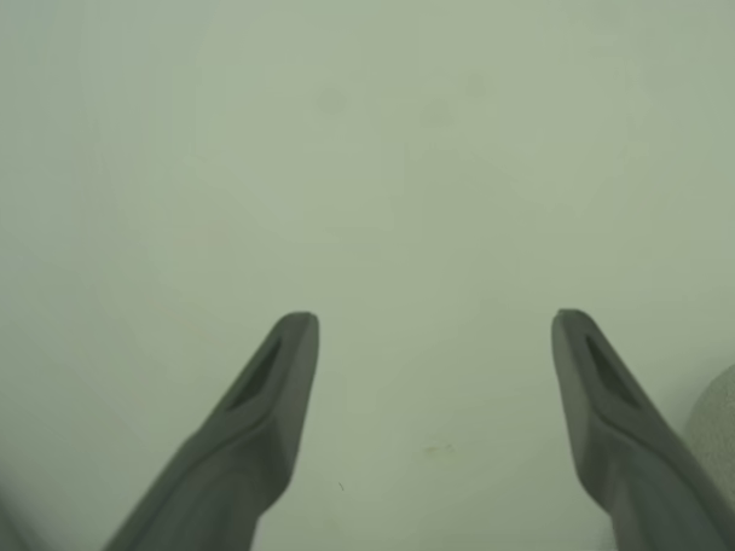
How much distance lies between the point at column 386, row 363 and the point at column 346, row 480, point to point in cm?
approximately 17cm
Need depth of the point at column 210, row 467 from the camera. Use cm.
approximately 8cm
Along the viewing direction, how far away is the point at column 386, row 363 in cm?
approximately 60cm
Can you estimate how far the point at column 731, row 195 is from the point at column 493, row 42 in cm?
approximately 23cm
